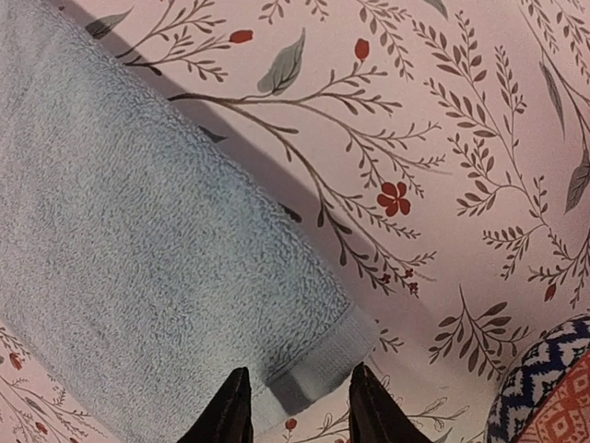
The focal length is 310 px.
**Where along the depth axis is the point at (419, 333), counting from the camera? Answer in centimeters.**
Around 12.8 centimeters

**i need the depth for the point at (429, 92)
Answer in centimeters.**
Around 11.7 centimeters

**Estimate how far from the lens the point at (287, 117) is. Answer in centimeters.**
Around 11.8 centimeters

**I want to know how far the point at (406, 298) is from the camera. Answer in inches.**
Around 5.0 inches

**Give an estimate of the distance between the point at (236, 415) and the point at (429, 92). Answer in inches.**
Around 5.4 inches

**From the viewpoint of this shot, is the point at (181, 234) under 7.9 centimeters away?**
No

